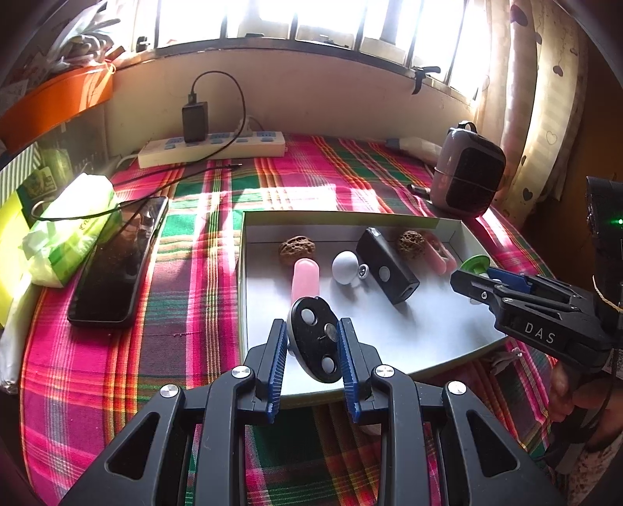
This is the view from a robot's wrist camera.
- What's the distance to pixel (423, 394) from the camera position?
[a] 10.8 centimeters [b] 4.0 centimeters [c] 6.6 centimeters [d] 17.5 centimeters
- [c]
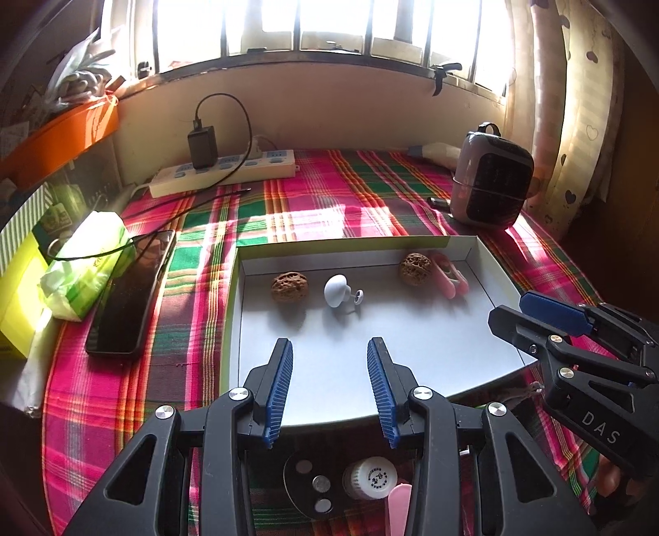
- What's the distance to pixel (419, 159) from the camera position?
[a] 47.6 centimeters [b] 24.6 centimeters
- [a]
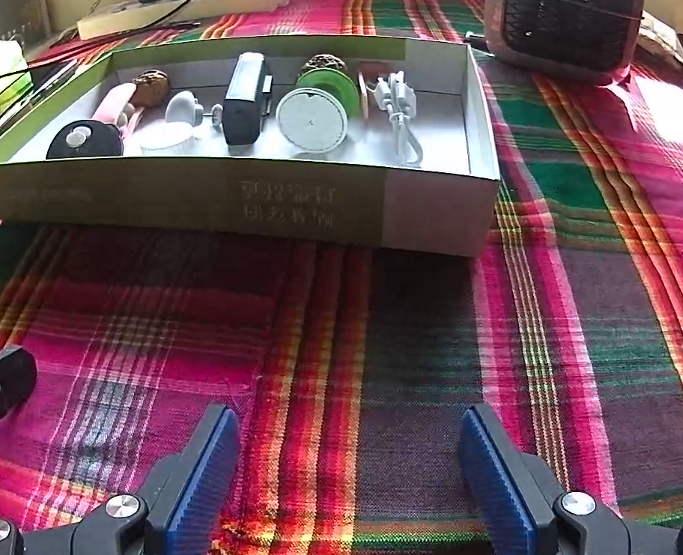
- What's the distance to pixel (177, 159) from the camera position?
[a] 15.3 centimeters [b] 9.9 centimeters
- [a]
